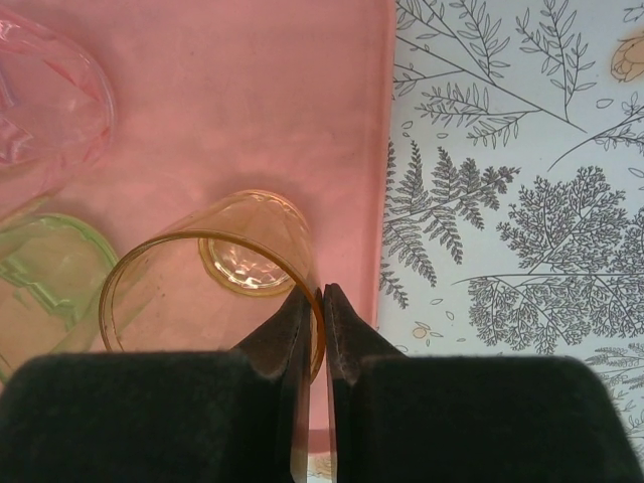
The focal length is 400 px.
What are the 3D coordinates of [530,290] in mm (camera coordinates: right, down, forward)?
(111, 27, 210)

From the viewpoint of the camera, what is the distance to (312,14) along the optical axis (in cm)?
16.0

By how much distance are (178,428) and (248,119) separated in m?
0.160

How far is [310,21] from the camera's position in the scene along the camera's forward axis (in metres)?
0.161

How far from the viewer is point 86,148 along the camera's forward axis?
0.183 meters

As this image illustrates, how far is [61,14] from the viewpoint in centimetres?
16.3

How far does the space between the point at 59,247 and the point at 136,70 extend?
96 mm

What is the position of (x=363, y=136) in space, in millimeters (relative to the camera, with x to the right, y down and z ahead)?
(18, -47, 178)

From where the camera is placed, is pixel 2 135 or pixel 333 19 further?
pixel 2 135

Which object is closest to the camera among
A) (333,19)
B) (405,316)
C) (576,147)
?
(333,19)

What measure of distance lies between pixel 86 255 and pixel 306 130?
128 mm

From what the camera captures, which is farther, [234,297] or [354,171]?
[234,297]

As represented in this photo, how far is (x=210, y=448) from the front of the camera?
0.038 m

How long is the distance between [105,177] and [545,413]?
0.205m

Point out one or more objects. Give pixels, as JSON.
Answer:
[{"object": "short amber translucent glass", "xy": [253, 253]}]

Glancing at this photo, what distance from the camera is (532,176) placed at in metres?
0.187

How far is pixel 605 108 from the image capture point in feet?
0.573

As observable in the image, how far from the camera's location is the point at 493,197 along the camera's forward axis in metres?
0.191
